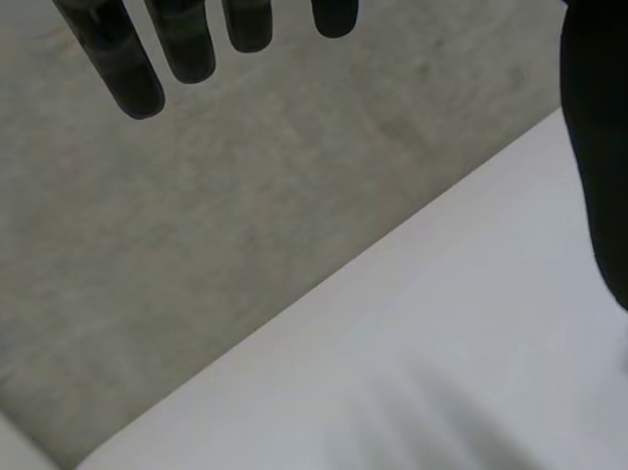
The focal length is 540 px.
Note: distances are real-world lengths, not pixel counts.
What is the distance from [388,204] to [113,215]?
0.34 m

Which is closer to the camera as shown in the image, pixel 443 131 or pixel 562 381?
pixel 562 381

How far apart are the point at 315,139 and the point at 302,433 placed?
386mm

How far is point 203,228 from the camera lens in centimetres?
68.0

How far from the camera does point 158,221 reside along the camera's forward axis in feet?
2.20

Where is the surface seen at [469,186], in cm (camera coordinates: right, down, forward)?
(19.6, -6.1, 66.9)

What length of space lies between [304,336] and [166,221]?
22.9 centimetres

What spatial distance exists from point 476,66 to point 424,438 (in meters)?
0.54

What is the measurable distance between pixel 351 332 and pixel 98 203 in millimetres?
346

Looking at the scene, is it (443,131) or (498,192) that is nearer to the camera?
(498,192)

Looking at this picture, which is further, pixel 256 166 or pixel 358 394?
pixel 256 166

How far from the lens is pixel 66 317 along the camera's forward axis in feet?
2.20

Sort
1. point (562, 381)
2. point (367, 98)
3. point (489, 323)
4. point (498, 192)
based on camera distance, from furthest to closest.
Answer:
point (367, 98)
point (498, 192)
point (489, 323)
point (562, 381)

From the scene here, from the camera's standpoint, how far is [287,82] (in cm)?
66.9

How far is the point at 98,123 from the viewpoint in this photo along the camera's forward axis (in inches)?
25.26

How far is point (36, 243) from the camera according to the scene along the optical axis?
0.65 metres

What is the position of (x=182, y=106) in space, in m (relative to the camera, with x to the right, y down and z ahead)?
(-0.154, -0.152, 0.654)

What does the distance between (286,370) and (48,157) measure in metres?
0.37

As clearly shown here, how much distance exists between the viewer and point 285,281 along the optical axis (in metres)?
0.71

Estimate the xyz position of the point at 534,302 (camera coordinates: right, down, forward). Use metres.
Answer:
(0.153, 0.047, 0.366)

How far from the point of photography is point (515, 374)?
315 millimetres

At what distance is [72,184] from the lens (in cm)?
64.7

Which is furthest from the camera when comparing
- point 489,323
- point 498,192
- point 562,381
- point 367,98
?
point 367,98
